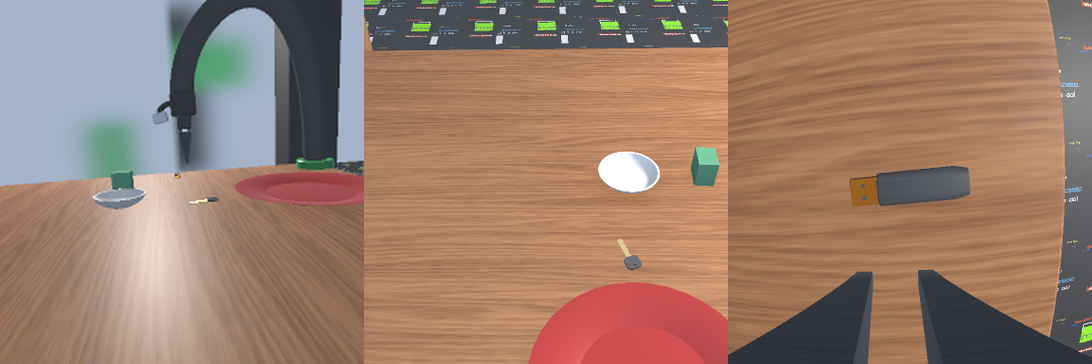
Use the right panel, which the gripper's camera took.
Vertical gripper aim correction toward the USB stick (wrist cam):
Up.
the USB stick camera depth:
12.7 centimeters.
hand lateral shift for the USB stick:
0.7 centimeters right.
